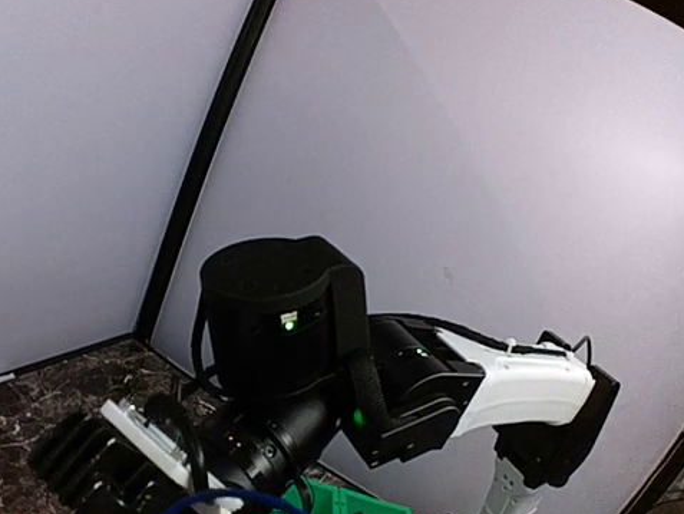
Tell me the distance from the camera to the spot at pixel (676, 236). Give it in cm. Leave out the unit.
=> 65.3
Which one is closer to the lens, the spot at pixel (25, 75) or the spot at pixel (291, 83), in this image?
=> spot at pixel (25, 75)
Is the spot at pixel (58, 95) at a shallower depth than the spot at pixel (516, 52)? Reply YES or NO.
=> YES
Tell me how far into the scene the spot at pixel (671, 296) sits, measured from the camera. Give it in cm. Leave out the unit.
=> 66.3
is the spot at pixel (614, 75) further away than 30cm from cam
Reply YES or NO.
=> YES
